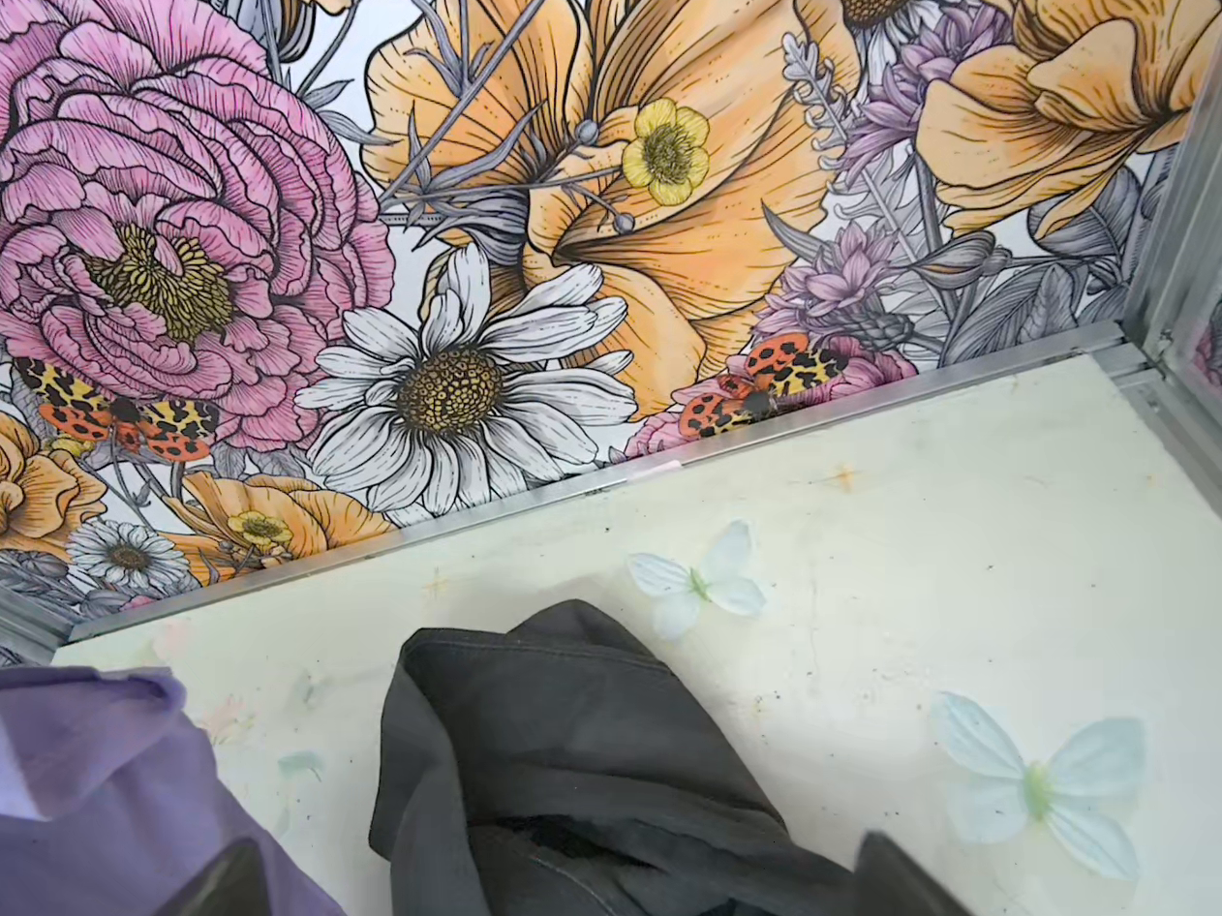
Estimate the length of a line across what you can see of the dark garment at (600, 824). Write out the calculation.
Real span ≈ 27.5 cm
Opposite edges: (372, 824), (782, 824)
Span in pixels = 782 - 372 = 410 px
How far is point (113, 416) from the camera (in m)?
0.585
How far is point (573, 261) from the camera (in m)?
0.489
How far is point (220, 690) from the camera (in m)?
0.655
